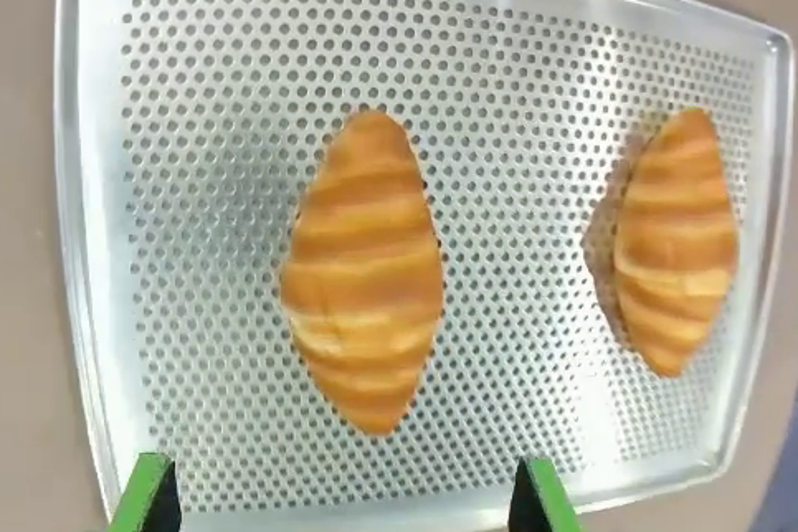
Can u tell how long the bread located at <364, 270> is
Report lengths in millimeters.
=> 121
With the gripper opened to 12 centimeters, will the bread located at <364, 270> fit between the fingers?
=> Yep.
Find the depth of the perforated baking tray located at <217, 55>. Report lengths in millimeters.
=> 242
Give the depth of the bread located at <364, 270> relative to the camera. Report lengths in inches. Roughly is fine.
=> 9
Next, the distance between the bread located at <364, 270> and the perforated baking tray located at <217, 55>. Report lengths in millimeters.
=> 114
